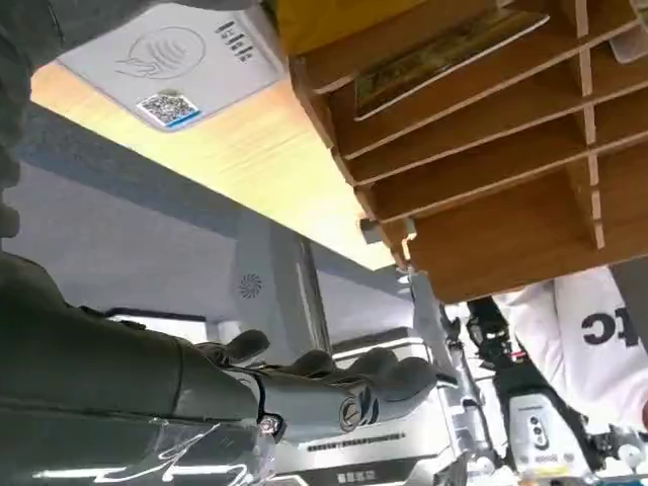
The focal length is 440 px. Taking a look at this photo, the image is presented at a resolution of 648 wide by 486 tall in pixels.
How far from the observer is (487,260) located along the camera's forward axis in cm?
27.6

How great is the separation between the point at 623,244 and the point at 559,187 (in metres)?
0.048

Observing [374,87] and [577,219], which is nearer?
[374,87]

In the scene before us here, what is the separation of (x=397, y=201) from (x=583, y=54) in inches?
3.91

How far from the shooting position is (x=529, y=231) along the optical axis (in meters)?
0.271

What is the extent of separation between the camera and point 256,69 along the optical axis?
213mm

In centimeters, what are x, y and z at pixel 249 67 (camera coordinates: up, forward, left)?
(8.4, 21.0, 3.6)

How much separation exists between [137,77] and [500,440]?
2465mm

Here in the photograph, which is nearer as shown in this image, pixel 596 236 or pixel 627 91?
pixel 627 91

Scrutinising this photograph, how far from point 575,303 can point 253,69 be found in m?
1.039

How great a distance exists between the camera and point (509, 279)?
26.9 cm

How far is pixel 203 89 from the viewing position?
0.712 ft

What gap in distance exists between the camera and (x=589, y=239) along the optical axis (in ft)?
0.838

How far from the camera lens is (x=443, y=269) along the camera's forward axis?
286 mm

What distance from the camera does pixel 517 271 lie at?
268 mm

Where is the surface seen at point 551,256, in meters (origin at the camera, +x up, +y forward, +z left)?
(-0.008, 0.262, -0.135)

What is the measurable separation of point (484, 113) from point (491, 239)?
0.109m

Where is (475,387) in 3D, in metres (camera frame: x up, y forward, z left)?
(-0.778, 2.360, -0.814)

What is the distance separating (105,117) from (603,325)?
42.38 inches

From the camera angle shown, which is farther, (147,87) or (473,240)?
(473,240)

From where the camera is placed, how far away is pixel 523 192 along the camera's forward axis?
0.278 m
